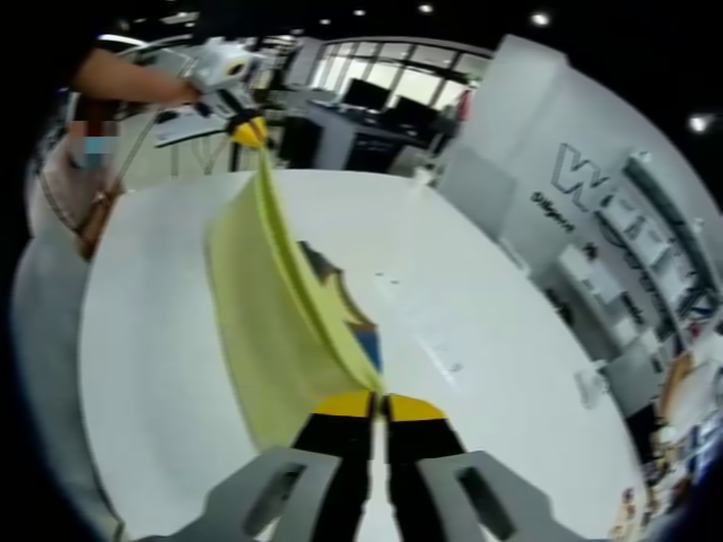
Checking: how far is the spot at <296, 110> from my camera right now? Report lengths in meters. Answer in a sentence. The spot at <296, 110> appears at a camera distance of 3.61 meters.
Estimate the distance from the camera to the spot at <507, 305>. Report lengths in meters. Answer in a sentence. As far as I can tell, the spot at <507, 305> is 0.57 meters from the camera.
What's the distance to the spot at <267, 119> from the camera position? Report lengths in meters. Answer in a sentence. Relative to the camera, the spot at <267, 119> sits at a depth of 3.22 meters.
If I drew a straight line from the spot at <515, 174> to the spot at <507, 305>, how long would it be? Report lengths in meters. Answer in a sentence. Measured point to point, the spot at <515, 174> and the spot at <507, 305> are 2.07 meters apart.
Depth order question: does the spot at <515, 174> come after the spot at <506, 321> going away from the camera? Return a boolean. True
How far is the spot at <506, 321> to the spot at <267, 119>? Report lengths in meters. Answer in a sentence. A string stretched from the spot at <506, 321> to the spot at <267, 119> would measure 4.65 meters.
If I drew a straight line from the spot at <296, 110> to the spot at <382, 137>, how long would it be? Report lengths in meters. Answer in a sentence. The distance from the spot at <296, 110> to the spot at <382, 137> is 3.07 meters.
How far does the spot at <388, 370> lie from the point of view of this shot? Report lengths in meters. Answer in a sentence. The spot at <388, 370> lies at roughly 0.33 meters from the camera.
